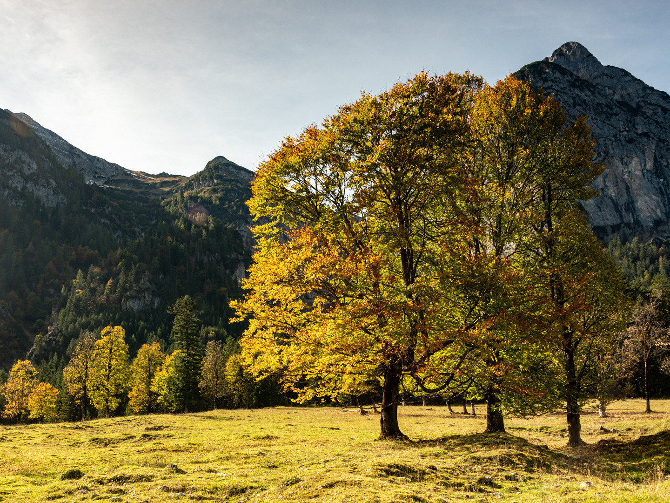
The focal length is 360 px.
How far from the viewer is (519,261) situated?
62.7 feet

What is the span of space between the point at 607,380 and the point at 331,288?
705 inches

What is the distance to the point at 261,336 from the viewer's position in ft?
55.1

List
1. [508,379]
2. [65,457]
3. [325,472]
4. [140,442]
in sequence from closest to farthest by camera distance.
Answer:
[325,472]
[508,379]
[65,457]
[140,442]

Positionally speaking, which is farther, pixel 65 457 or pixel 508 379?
pixel 65 457

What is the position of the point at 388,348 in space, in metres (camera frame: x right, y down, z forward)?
(2.16, 3.90, 14.62)

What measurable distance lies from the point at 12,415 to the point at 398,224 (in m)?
81.0

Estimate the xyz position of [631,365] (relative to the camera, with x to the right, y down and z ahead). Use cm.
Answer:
(3177, 1226, 3948)

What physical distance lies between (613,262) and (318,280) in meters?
16.2

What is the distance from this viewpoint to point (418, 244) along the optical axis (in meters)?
17.9

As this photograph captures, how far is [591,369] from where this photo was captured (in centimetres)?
1955

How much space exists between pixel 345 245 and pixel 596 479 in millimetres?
11800

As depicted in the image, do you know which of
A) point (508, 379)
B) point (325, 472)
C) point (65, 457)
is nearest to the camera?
point (325, 472)

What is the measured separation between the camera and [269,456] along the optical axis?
15.8 metres

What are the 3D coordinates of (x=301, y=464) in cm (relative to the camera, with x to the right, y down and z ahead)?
(-129, 817, 1386)

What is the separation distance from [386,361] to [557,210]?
46.0ft

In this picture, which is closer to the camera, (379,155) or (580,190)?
(379,155)

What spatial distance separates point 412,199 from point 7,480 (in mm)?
20023

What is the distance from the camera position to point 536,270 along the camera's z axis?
1807cm

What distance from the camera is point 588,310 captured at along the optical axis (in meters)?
18.5

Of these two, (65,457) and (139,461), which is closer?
(139,461)

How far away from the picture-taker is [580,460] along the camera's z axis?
15163 mm

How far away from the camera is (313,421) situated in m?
40.8
